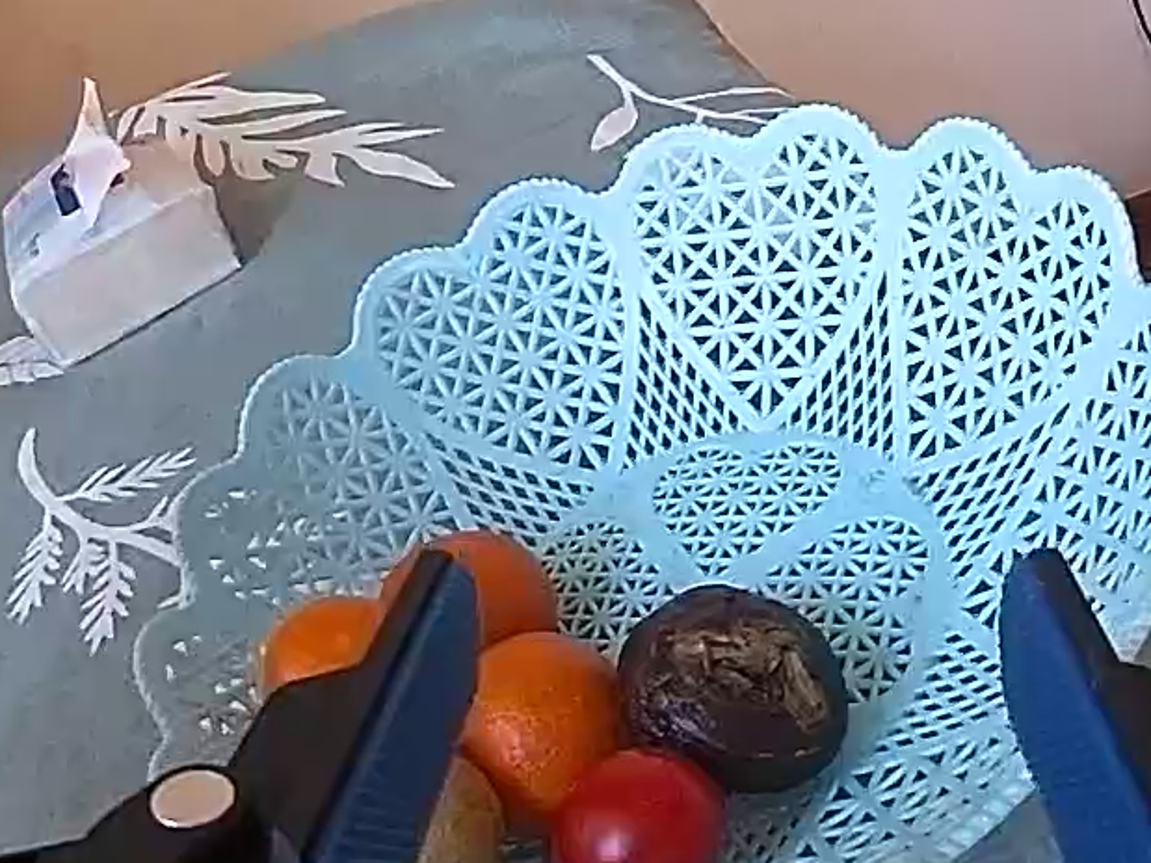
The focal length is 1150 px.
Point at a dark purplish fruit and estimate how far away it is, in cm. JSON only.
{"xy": [726, 677], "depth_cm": 18.9}
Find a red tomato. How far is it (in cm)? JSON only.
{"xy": [633, 837], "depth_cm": 16.8}
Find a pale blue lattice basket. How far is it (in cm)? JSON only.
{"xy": [809, 367], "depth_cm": 28.3}
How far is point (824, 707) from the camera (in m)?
0.191
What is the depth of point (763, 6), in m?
1.310
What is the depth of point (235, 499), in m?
0.249
